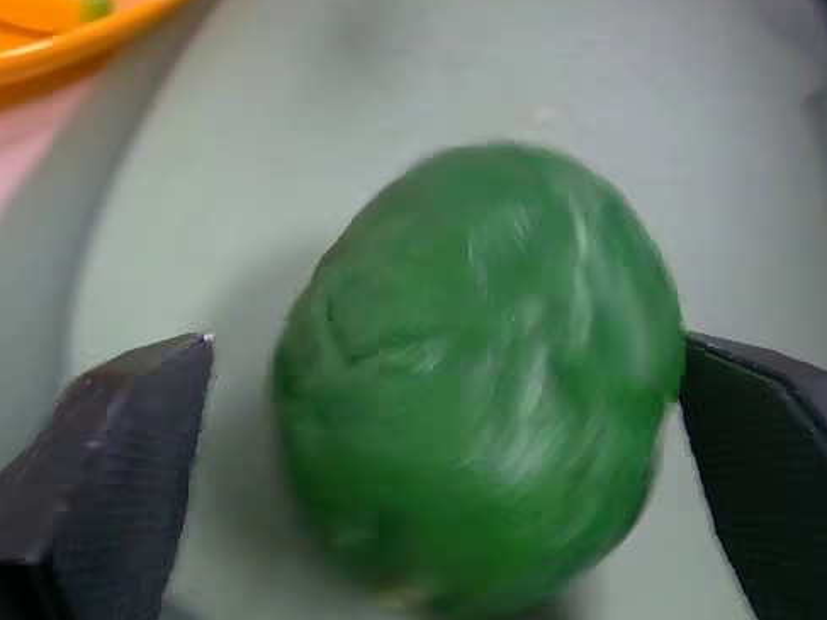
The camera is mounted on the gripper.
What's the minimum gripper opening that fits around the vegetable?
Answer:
Close to 5.0 cm.
